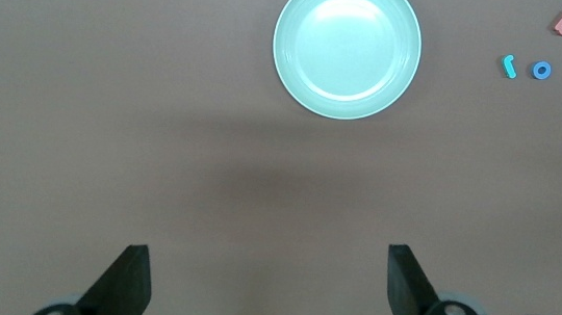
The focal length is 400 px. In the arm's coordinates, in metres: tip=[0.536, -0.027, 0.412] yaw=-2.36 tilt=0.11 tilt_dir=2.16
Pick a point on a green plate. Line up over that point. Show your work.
Green plate: at (347, 33)
Spot straight below the gripper: (294, 89)
Error right in the picture ≈ 0.073 m
Error up in the picture ≈ 0.074 m
Picture right, in the arm's axes = (cos(yaw), sin(yaw)) = (cos(-2.36), sin(-2.36)) = (-0.710, -0.704)
Picture up, in the arm's axes = (-sin(yaw), cos(yaw)) = (0.704, -0.710)
Move = error right × picture right + error up × picture up = 0.073 × (-0.710, -0.704) + 0.074 × (0.704, -0.710) = (0.000, -0.104) m
Goal = tip + move = (0.536, -0.027) + (0.000, -0.104) = (0.536, -0.131) m
Length of the move = √(0.000² + (-0.104)²) = 0.104 m
Already lined up (within 0.02 m)? 0.104 ≥ 0.02, so no
